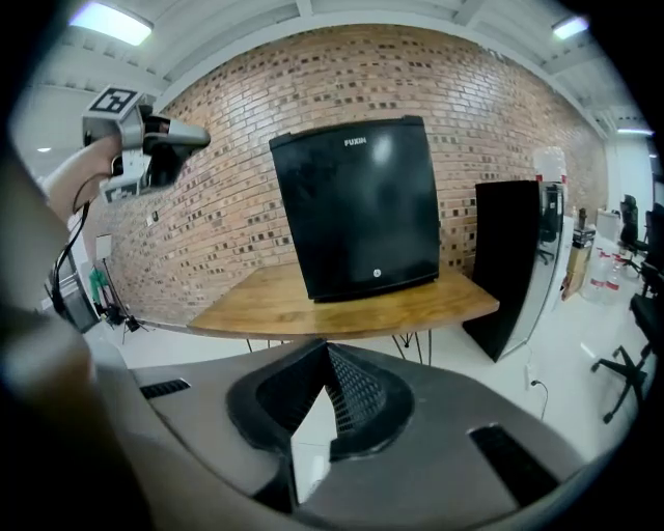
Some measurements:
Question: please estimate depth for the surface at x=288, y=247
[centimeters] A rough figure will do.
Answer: 105 centimeters

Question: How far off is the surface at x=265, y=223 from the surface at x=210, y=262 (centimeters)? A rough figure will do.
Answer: 65 centimeters

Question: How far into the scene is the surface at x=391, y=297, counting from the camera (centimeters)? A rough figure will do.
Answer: 44 centimeters

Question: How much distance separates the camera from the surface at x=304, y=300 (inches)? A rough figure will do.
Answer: 20 inches

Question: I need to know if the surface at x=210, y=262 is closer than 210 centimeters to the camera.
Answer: Yes

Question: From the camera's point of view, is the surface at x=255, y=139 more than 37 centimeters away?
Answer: Yes

